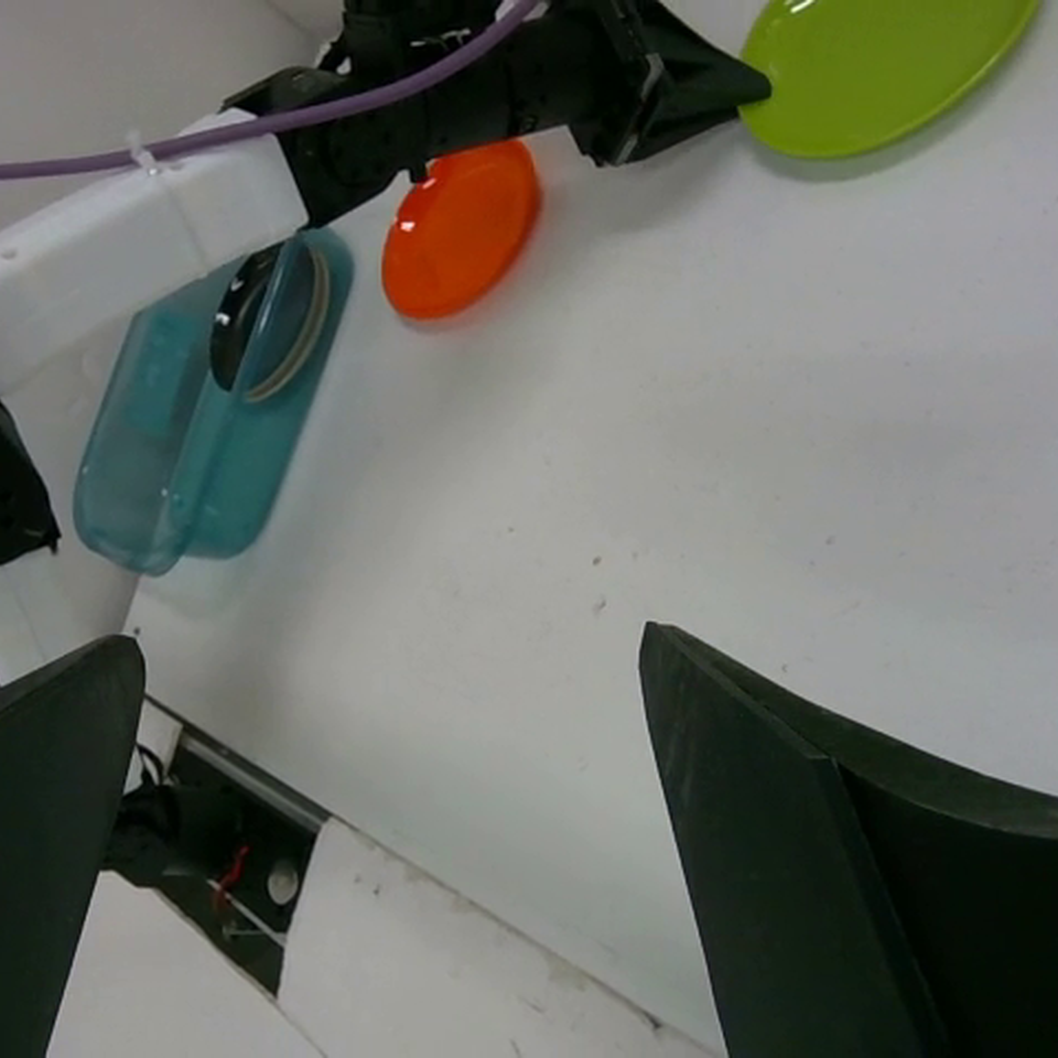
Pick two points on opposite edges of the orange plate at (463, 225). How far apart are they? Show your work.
Real size ≈ 14.8 cm
Opposite edges: (393, 306), (528, 151)
Size in the image = sqrt((528 - 393)^2 + (306 - 151)^2) = 206 px
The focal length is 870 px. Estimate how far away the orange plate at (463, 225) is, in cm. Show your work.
Distance = focal length * real size / size in the image = 870 * 14.8 / 206 = 62.5 cm
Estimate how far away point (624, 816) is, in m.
0.441
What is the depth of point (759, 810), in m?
0.098
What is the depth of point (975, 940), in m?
0.060
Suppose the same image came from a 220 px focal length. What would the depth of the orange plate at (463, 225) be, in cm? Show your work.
Distance = focal length * real size / size in the image = 220 * 14.8 / 206 = 15.8 cm
